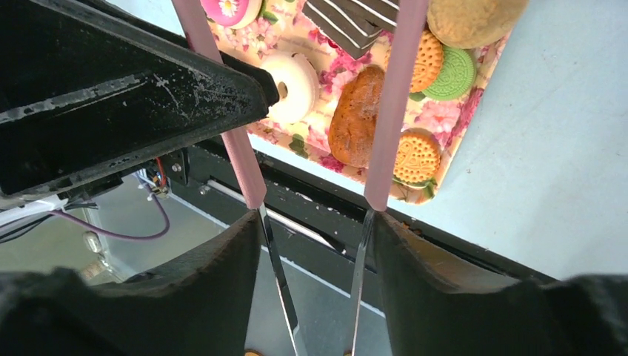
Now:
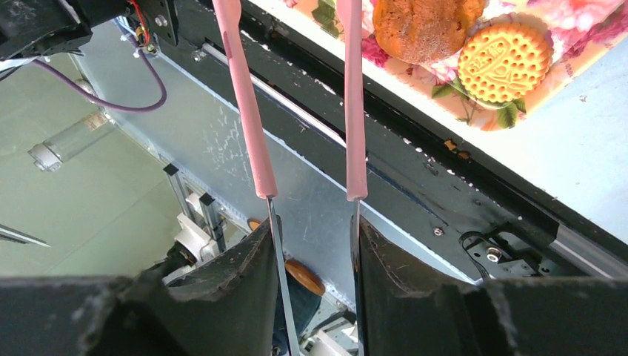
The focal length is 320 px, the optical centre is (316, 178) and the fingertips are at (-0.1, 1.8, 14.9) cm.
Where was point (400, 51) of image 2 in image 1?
[348, 158]
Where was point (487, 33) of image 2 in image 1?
[398, 140]
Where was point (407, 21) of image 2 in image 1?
[348, 139]
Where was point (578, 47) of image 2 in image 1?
[449, 141]
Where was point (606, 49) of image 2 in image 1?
[460, 138]
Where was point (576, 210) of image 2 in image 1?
[504, 255]
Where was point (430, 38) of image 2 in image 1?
[364, 147]
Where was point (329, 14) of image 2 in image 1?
[300, 145]
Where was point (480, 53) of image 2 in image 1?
[397, 152]
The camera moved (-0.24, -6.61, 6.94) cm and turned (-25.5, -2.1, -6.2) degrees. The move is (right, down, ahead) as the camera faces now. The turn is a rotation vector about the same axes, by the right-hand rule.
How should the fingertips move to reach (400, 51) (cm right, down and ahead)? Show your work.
Match in image 1: (348, 158)
Lens distortion: small
Corrected for the turn = (348, 158) rotated by (25.5, 2.1, 6.2) degrees = (376, 5)
Parallax in y = 5 - 51 = -46 px
Pixels from centre = 5 - 178 = -173 px
Depth = (focal length * move down - pixels from centre * move ahead) / parallax = (320 * (-6.61) - (-173) * 6.94) / (-46) = (-2115.2 - (-1200.62)) / (-46) = -914.58 / (-46) = 19.9 cm
Right of the camera = (x - centre x) * depth / focal length = (400 - 316) * 19.9 / 320 = 5.2 cm
Down from the camera = (y - centre y) * depth / focal length = (51 - 178) * 19.9 / 320 = -7.9 cm
Offset = (right, down, depth) - fingertips = (5.2, -7.9, 19.9) - (-0.1, 1.8, 14.9) = (5.3, -9.7, 5.0) cm
Between the fingers? no
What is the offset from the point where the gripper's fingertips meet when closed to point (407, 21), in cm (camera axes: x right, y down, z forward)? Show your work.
Match in image 1: (348, 139)
Lens distortion: small
Corrected for the turn = (348, 139) rotated by (25.5, 2.1, 6.2) degrees = (380, -20)
Parallax in y = -20 - 21 = -41 px
Pixels from centre = -20 - 178 = -198 px
Depth = (focal length * move down - pixels from centre * move ahead) / parallax = (320 * (-6.61) - (-198) * 6.94) / (-41) = (-2115.2 - (-1374.12)) / (-41) = -741.08 / (-41) = 18.1 cm
Right of the camera ≈ 5.2 cm
Down from the camera ≈ -9.0 cm
Offset = (right, down, depth) - fingertips = (5.2, -9.0, 18.1) - (-0.1, 1.8, 14.9) = (5.3, -10.8, 3.2) cm
Between the fingers? no
